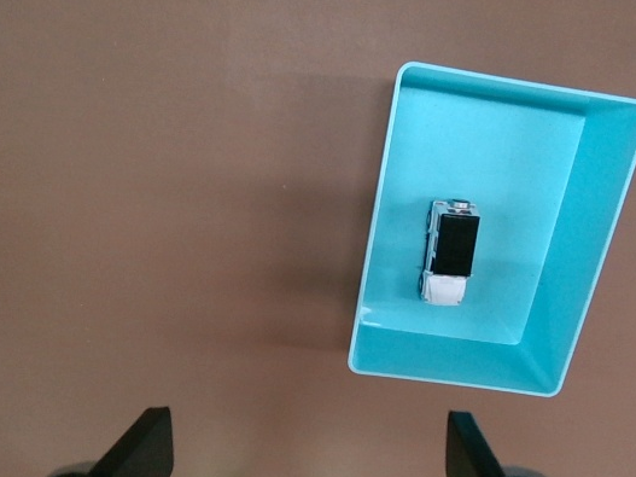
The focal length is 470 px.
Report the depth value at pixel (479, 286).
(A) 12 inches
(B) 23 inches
B
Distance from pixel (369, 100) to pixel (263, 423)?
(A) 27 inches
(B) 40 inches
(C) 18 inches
C
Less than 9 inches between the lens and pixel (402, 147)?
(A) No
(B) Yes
A
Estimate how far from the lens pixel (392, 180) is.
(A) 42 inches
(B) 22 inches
B
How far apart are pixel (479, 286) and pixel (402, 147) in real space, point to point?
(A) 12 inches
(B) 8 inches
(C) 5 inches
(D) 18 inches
B
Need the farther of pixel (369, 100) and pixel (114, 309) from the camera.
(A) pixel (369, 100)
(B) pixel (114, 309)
B
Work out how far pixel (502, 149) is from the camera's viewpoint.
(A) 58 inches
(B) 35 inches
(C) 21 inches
C
